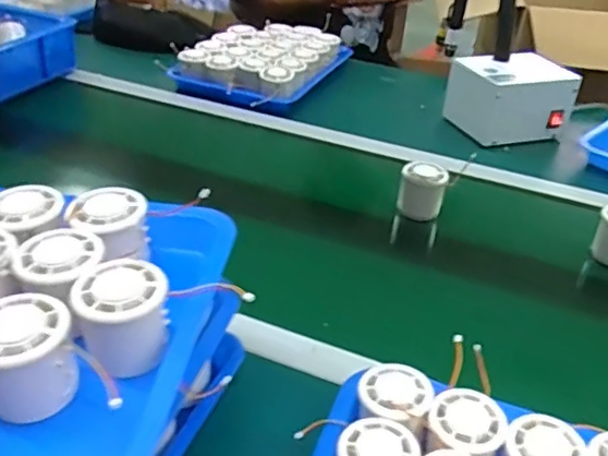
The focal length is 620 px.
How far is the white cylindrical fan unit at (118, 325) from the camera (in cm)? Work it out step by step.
Edge pixels: (118, 258), (118, 378)
True size ≈ 7.8 cm
Size in the image = 378 − 258 = 120 px
Distance = focal length × true size / size in the image = 620 × 7.8 / 120 = 40.3 cm
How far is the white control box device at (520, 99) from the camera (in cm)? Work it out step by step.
Edge pixels: (443, 103), (578, 93)
True size ≈ 22.1 cm
Size in the image = √((578 − 443)² + (103 − 93)²) = 135 px
Distance = focal length × true size / size in the image = 620 × 22.1 / 135 = 101.5 cm
